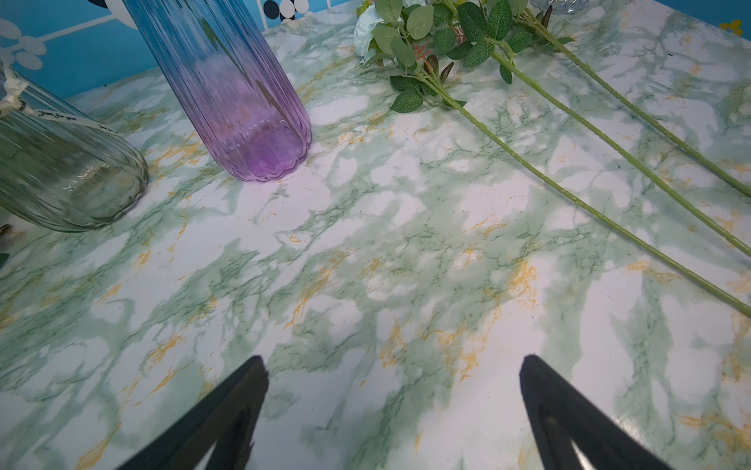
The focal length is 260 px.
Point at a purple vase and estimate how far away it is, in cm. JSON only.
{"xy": [215, 57], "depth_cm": 21.1}
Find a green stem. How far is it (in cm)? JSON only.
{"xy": [423, 77], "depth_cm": 33.8}
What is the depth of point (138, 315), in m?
0.228
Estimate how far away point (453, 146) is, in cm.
30.5
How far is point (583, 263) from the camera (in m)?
0.233
